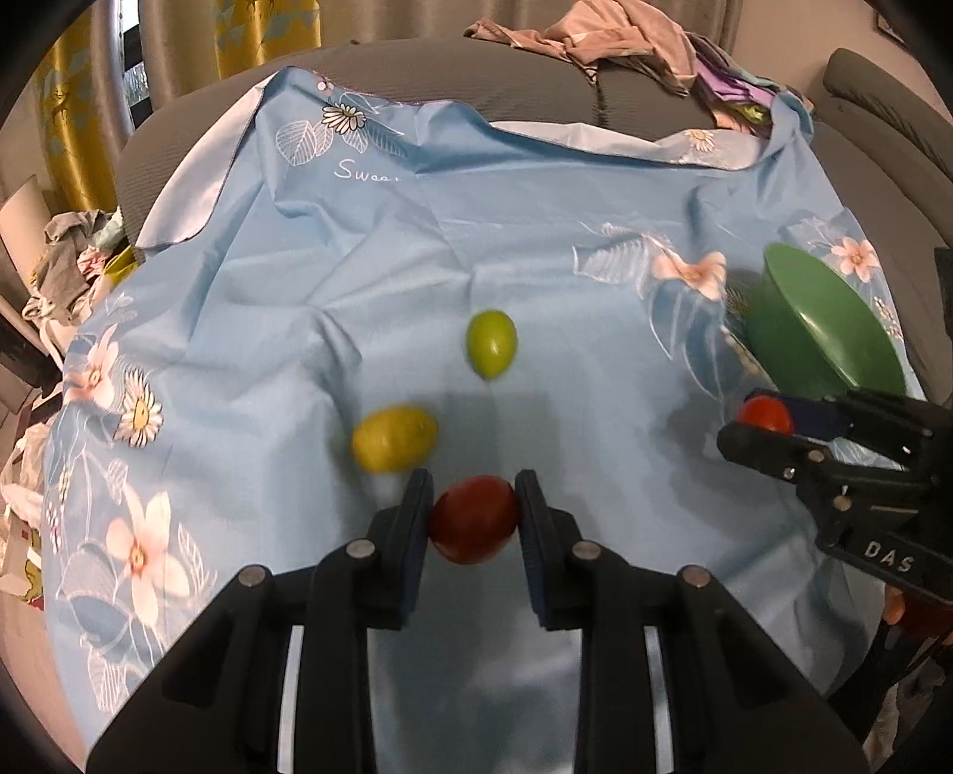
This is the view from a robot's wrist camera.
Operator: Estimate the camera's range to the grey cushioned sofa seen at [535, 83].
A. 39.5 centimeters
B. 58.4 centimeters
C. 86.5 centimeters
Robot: A
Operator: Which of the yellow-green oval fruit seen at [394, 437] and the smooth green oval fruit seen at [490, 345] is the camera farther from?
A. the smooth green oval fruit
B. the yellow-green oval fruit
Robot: A
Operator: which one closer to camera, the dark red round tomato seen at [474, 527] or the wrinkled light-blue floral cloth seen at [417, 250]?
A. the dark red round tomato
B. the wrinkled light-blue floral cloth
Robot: A
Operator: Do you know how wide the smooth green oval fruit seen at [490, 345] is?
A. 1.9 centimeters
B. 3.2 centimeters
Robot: B
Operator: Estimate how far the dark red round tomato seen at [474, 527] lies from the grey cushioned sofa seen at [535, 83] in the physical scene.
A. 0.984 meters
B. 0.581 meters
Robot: B
